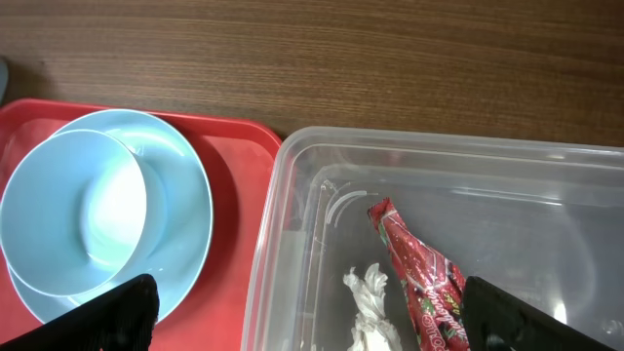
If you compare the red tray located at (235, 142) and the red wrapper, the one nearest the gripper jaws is the red wrapper.
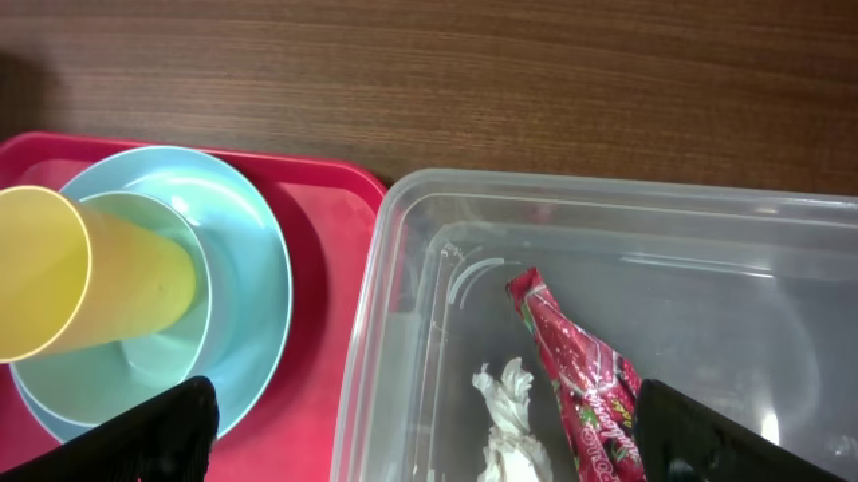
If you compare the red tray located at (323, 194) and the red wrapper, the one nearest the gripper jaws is the red wrapper.
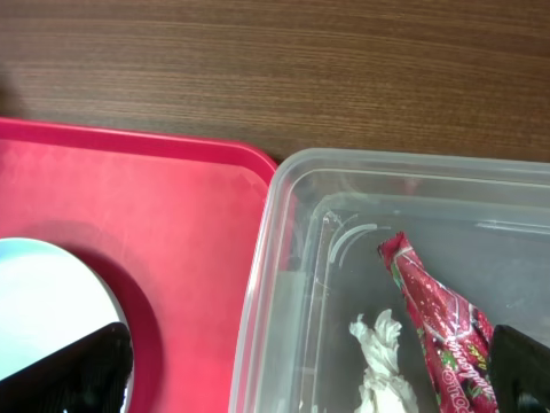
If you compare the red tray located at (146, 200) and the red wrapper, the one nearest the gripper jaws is the red wrapper.
